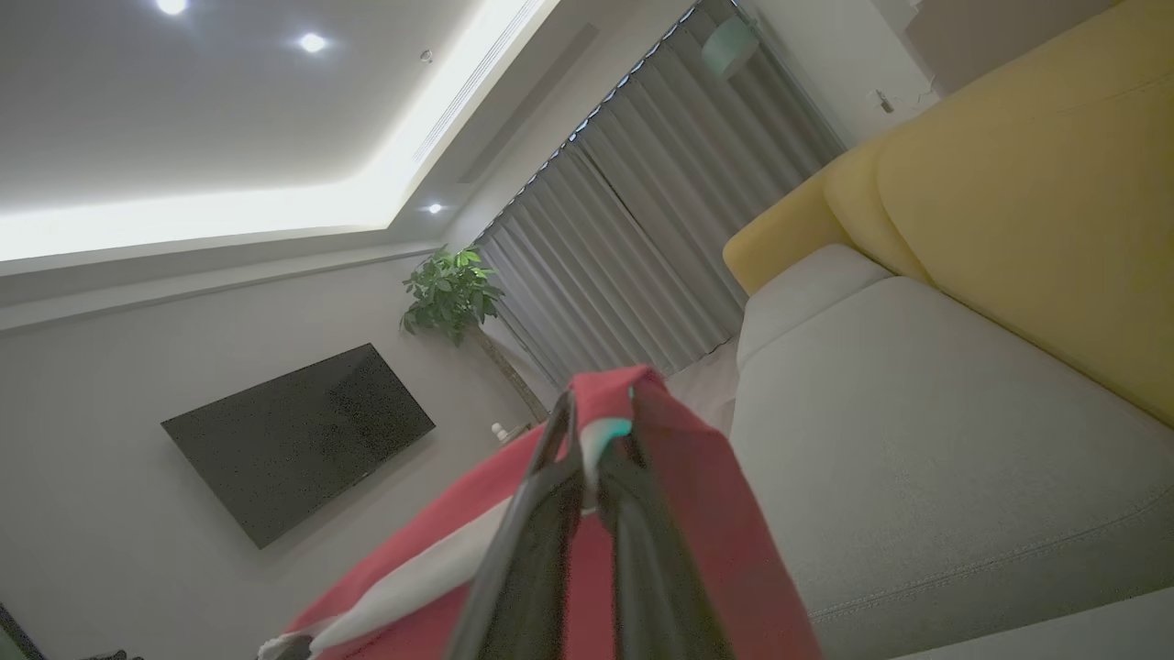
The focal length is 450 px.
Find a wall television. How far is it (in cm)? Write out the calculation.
Pixel: (293, 441)
Opposite edges: (210, 487), (387, 364)
Apparent span = √((387 − 210)² + (487 − 364)²) = 216 px
True span ≈ 117.9 cm
Depth = focal length × true span / apparent span = 450 × 117.9 / 216 = 245.6 cm
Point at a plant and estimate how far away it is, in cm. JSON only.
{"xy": [453, 290], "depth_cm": 340.0}
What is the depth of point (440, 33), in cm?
265.7
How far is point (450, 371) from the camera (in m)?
3.476
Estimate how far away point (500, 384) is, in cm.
377.9
